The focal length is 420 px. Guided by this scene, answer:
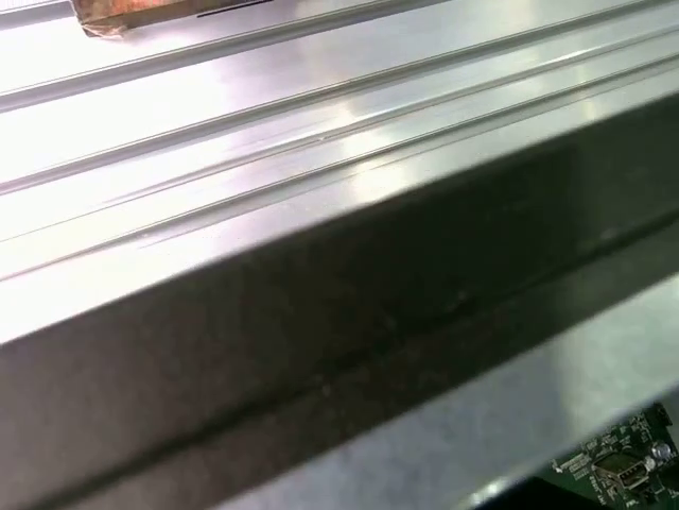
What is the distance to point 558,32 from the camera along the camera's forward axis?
23.5cm

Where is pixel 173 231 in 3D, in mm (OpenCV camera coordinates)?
(-73, -13, 186)

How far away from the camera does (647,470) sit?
0.17 meters

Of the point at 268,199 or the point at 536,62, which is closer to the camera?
the point at 268,199

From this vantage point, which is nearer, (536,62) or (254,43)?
(254,43)

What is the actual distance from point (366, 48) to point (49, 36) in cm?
14.9

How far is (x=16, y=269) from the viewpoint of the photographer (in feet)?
0.57

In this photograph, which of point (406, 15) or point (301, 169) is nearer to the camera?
point (301, 169)

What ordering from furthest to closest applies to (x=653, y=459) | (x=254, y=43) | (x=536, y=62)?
(x=536, y=62)
(x=254, y=43)
(x=653, y=459)

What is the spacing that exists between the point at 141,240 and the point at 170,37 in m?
0.10

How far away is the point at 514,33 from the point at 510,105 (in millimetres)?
45

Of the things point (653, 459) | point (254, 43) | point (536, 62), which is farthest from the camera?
point (536, 62)

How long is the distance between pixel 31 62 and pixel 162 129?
6.5 cm

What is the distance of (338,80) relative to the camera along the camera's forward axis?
0.690ft

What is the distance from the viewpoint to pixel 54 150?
18.1 cm

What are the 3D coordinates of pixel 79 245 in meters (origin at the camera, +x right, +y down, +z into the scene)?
(-0.112, -0.006, 0.180)

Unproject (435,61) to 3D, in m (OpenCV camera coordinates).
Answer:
(0.051, -0.105, 0.221)

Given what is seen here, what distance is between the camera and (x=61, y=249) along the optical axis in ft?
0.58

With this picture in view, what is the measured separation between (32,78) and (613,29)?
306 mm

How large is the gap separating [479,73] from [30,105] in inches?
8.53

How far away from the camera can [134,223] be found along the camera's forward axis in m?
0.18

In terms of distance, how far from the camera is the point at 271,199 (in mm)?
194

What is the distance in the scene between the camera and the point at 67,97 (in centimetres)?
18.6
